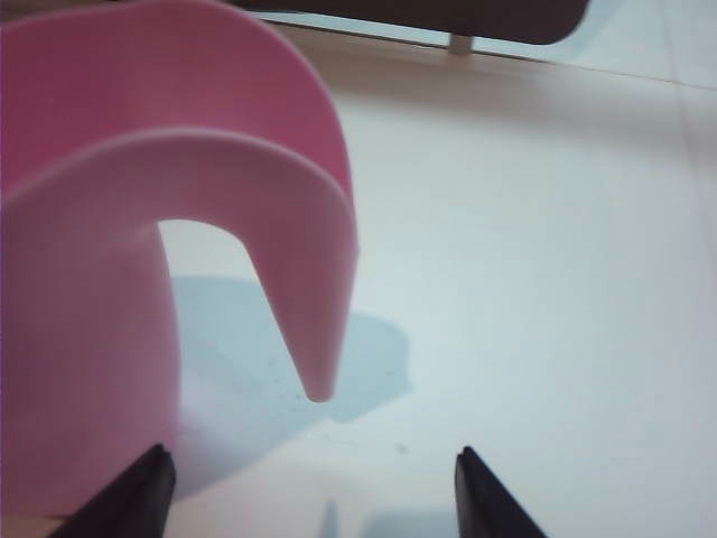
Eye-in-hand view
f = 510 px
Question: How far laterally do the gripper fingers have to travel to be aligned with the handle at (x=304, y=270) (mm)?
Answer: Just about 10 millimeters to the left.

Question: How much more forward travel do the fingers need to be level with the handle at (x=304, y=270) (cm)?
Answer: 6.5 centimeters ahead.

